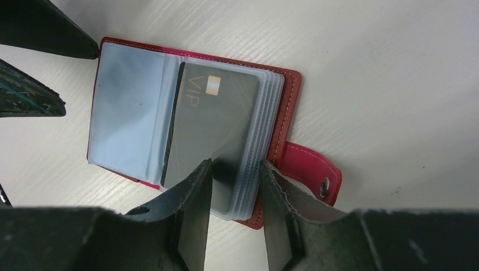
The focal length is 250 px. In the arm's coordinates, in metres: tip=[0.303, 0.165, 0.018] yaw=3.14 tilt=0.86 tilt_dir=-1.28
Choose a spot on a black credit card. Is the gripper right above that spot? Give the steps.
Black credit card: pixel (217, 91)
Going straight down, the gripper lands at: (235, 163)
Error right in the image: about -0.011 m
Error up in the image: about 0.043 m
Image right, in the arm's axes = (cos(yaw), sin(yaw)) = (cos(3.14), sin(3.14)) = (-1.000, 0.002)
Image up, in the arm's axes = (-sin(yaw), cos(yaw)) = (-0.002, -1.000)
Move = error right * image right + error up * image up = -0.011 * (-1.000, 0.002) + 0.043 * (-0.002, -1.000) = (0.011, -0.043) m
New position = tip + move = (0.303, 0.165) + (0.011, -0.043) = (0.314, 0.122) m
Distance to move = sqrt(0.011^2 + (-0.043)^2) = 0.044 m
Lined up (within 0.02 m)? 0.044 >= 0.02, so no
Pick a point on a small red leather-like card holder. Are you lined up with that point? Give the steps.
Small red leather-like card holder: pixel (300, 163)
Going straight down, the gripper lands at: (235, 163)
Error right in the image: about 0.038 m
Error up in the image: about 0.001 m
Image right, in the arm's axes = (cos(yaw), sin(yaw)) = (cos(3.14), sin(3.14)) = (-1.000, 0.002)
Image up, in the arm's axes = (-sin(yaw), cos(yaw)) = (-0.002, -1.000)
Move = error right * image right + error up * image up = 0.038 * (-1.000, 0.002) + 0.001 * (-0.002, -1.000) = (-0.038, -0.001) m
New position = tip + move = (0.303, 0.165) + (-0.038, -0.001) = (0.265, 0.164) m
Distance to move = sqrt((-0.038)^2 + (-0.001)^2) = 0.038 m
Lined up (within 0.02 m)? 0.038 >= 0.02, so no
